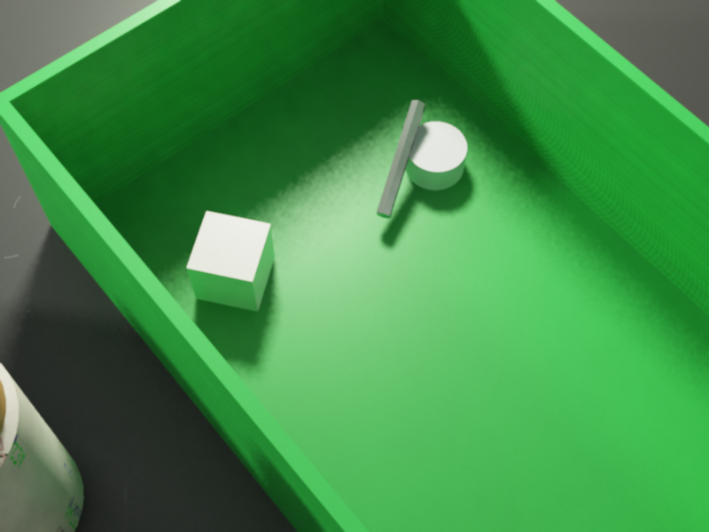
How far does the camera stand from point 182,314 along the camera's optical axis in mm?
456

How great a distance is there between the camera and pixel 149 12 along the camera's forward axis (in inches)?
21.21

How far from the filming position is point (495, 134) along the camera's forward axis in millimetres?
645

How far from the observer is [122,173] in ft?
2.023

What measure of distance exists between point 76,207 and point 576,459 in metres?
0.284

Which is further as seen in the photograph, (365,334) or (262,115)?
(262,115)

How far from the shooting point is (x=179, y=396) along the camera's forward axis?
56.6 centimetres

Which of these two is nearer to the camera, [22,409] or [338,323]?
[22,409]

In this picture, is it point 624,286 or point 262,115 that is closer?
point 624,286

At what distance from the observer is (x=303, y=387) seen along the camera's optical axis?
565 mm

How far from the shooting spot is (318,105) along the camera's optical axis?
25.81 inches

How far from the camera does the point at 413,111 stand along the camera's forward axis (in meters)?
0.612

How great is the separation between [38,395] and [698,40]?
1.542 feet

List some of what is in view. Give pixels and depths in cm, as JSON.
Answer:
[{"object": "block", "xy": [231, 261], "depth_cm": 56.1}]

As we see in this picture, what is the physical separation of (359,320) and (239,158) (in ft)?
0.432

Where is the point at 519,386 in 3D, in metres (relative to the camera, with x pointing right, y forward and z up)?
(0.090, 0.566, -0.065)

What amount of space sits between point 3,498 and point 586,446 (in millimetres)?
292

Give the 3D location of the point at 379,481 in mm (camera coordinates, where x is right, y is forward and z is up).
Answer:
(13, 541, -112)
